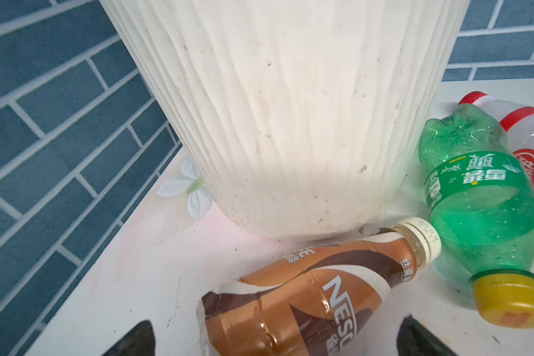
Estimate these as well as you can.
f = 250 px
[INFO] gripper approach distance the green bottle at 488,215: 67 millimetres
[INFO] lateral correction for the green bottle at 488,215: Right
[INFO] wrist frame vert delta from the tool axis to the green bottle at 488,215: Up by 4 millimetres
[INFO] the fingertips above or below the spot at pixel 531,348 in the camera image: Above
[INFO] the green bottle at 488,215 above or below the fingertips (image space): Above
